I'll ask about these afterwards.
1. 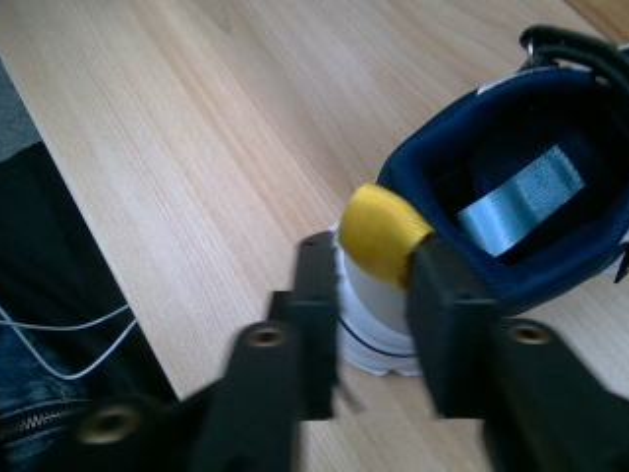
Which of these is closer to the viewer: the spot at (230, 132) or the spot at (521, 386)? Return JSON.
{"estimate": "spot at (521, 386)"}

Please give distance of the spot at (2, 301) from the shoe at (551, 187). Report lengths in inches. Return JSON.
{"estimate_in": 12.5}

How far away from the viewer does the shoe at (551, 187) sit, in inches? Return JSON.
{"estimate_in": 5.7}

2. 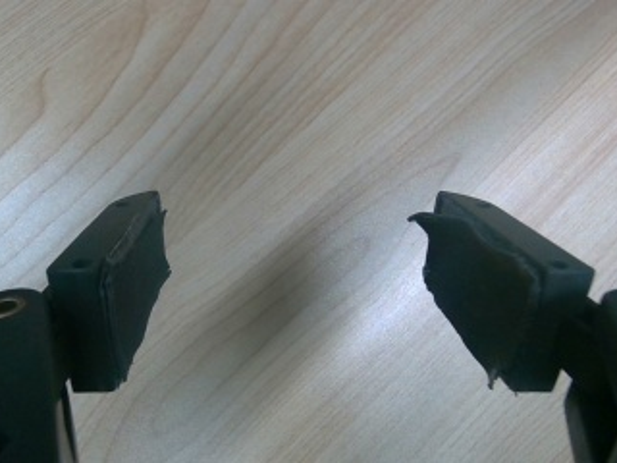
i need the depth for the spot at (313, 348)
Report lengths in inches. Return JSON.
{"estimate_in": 6.1}

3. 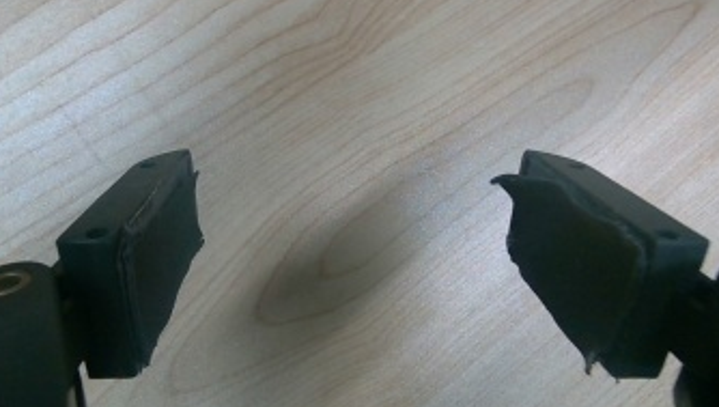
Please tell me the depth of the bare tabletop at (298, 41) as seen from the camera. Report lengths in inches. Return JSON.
{"estimate_in": 5.5}

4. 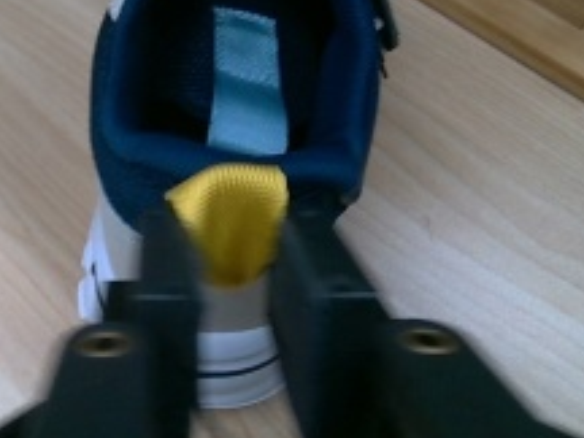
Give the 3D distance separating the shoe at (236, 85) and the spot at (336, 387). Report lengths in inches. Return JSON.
{"estimate_in": 4.2}

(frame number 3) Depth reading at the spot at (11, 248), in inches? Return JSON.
{"estimate_in": 4.8}

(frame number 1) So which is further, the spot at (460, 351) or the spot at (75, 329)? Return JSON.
{"estimate": "spot at (75, 329)"}

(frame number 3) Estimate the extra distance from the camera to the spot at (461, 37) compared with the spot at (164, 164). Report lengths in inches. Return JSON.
{"estimate_in": 2.0}

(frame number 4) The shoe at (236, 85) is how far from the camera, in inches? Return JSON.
{"estimate_in": 6.5}

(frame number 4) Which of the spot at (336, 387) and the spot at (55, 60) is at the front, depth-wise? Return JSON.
{"estimate": "spot at (336, 387)"}

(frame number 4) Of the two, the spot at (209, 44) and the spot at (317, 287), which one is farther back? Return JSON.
{"estimate": "spot at (209, 44)"}

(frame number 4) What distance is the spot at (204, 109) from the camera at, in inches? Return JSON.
{"estimate_in": 6.2}

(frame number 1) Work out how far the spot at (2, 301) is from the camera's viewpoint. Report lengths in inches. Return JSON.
{"estimate_in": 11.0}

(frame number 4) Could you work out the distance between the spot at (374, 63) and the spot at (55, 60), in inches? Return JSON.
{"estimate_in": 5.6}

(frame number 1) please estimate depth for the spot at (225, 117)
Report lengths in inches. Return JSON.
{"estimate_in": 9.6}

